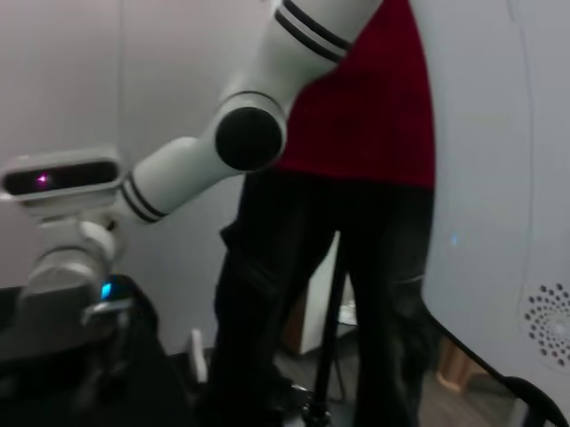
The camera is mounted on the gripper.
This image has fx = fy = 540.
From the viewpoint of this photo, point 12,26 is 0.719 meters away.
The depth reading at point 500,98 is 0.294 meters.
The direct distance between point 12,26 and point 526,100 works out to 0.675 meters.
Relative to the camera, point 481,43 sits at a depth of 0.302 meters.
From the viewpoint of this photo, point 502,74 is 0.292 meters away.
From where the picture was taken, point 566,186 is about 0.266 meters away.
